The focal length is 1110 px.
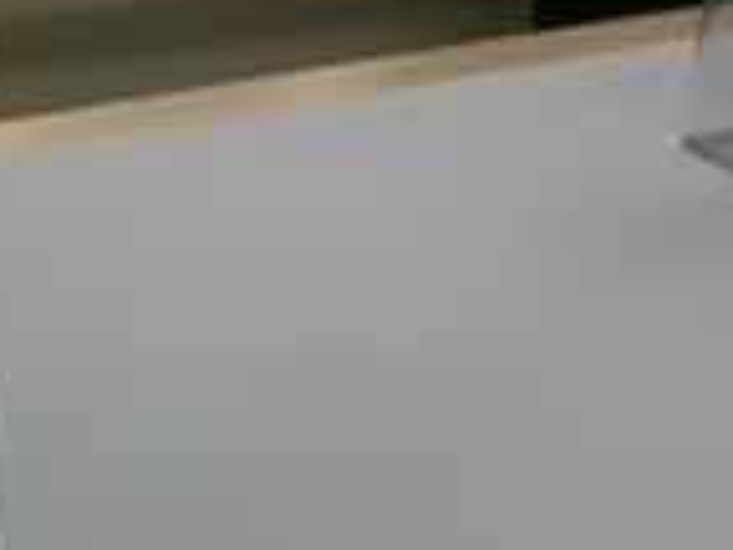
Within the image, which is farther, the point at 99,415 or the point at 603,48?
the point at 603,48

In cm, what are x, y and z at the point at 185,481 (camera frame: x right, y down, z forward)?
(-4.4, 5.0, 26.7)

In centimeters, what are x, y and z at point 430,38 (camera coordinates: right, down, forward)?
(11.0, -39.9, 191.5)

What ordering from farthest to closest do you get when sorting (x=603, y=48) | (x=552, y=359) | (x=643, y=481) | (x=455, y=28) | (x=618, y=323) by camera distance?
(x=455, y=28) > (x=603, y=48) > (x=618, y=323) > (x=552, y=359) > (x=643, y=481)

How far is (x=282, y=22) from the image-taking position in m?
1.742

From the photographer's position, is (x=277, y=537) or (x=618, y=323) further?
(x=618, y=323)

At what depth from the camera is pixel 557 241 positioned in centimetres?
38.9

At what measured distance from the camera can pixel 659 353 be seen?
1.062 ft

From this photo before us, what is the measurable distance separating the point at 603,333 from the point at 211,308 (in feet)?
0.394

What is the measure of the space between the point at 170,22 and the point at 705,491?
4.855 ft

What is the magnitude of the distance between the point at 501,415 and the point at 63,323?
0.440 feet

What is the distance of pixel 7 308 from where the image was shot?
0.339m

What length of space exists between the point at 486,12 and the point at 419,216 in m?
1.626

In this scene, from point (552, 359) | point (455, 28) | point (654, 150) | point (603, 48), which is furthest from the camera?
point (455, 28)

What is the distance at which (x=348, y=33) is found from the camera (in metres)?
1.818

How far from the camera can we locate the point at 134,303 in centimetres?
34.3

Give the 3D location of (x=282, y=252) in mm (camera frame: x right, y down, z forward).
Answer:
(-28, -7, 376)

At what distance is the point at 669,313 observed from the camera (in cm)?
34.4

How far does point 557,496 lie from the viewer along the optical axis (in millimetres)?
264

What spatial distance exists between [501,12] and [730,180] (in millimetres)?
1600

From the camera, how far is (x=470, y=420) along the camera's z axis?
11.50 inches

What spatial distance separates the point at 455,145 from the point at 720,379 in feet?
0.606

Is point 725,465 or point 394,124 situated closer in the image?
point 725,465
